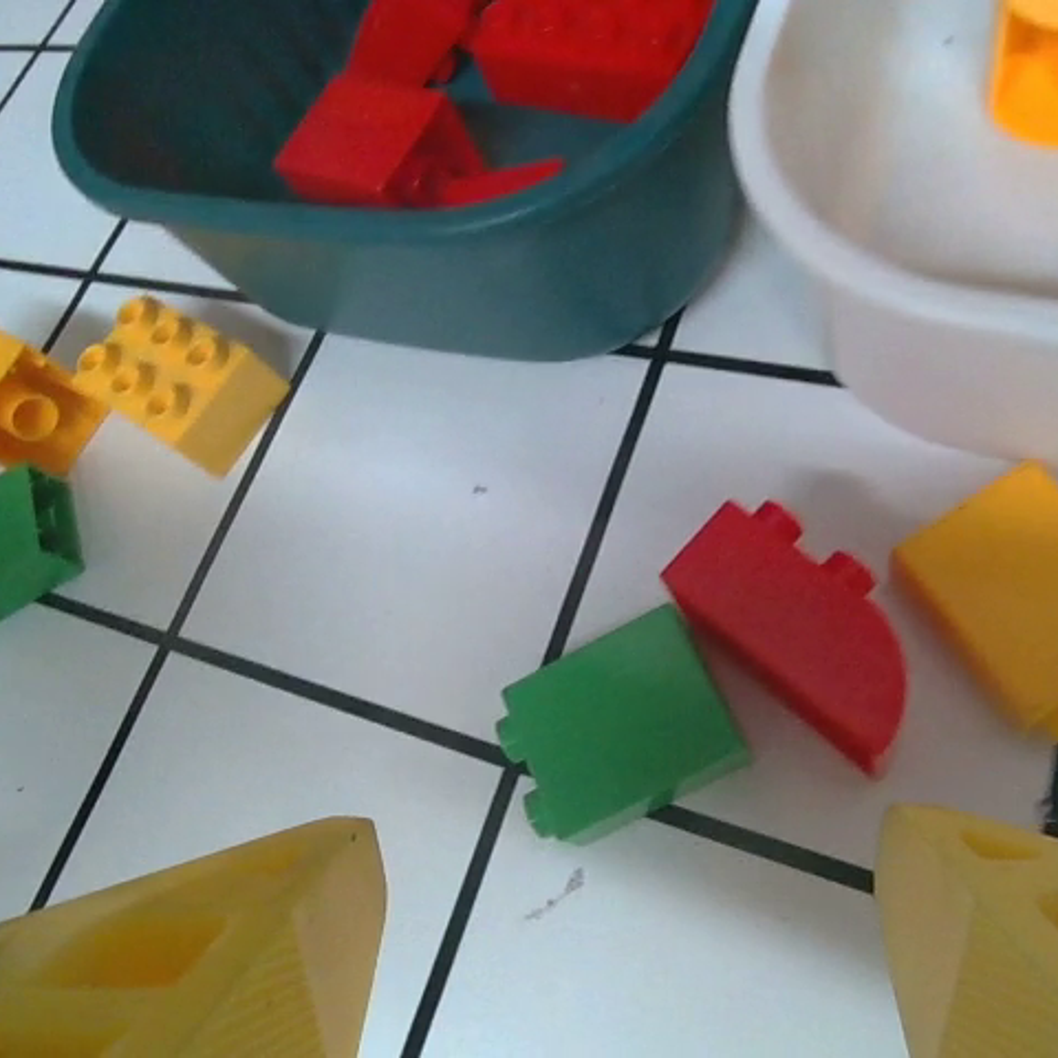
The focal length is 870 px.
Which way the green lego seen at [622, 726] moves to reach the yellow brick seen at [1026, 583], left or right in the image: right.
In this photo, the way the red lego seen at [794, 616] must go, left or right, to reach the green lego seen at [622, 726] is left.
